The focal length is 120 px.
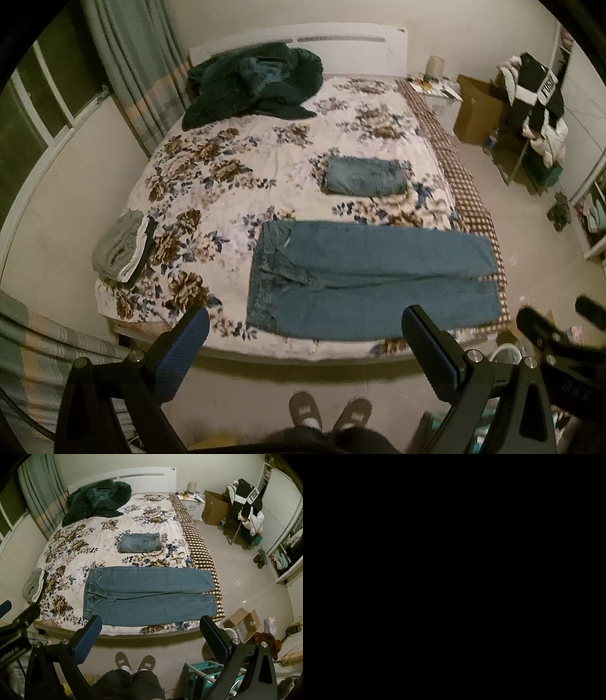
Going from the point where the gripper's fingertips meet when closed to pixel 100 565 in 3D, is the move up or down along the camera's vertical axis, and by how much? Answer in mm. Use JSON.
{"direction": "up", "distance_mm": 178}

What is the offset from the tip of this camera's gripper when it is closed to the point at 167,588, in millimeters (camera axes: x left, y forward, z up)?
(-99, 634, 5)

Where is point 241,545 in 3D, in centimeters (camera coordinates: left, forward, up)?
(-189.5, 183.6, 79.7)

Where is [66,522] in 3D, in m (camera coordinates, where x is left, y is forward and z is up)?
(1.218, 1.158, 0.869)

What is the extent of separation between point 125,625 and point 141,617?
0.114m

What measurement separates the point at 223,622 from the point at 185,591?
0.885 meters

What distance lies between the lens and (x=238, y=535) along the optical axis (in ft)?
6.499

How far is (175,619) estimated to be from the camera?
27.61 inches

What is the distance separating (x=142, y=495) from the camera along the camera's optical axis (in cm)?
154.3

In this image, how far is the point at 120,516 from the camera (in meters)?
1.191

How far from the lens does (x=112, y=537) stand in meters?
0.994

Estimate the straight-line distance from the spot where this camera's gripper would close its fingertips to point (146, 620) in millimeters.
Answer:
593

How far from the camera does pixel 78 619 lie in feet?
2.174

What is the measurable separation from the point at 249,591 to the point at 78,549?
7.613 ft

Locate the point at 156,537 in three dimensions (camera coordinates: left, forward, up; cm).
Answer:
(-3.9, 94.5, 39.5)

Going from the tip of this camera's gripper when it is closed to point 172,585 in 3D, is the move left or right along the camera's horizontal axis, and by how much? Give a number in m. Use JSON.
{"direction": "right", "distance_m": 0.139}

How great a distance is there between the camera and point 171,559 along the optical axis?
2.815 ft

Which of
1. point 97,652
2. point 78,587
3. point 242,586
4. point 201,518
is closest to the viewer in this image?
point 78,587

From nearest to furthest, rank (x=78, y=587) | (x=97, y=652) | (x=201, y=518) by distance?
(x=78, y=587), (x=97, y=652), (x=201, y=518)

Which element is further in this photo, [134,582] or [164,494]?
[164,494]

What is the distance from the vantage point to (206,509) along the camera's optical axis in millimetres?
1832

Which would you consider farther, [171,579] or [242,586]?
[242,586]

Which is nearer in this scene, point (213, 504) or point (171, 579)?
point (171, 579)

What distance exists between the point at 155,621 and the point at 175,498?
6.141 ft

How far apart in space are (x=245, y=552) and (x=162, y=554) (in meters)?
2.088

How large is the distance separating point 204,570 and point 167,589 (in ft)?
1.080

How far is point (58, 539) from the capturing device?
3.382ft
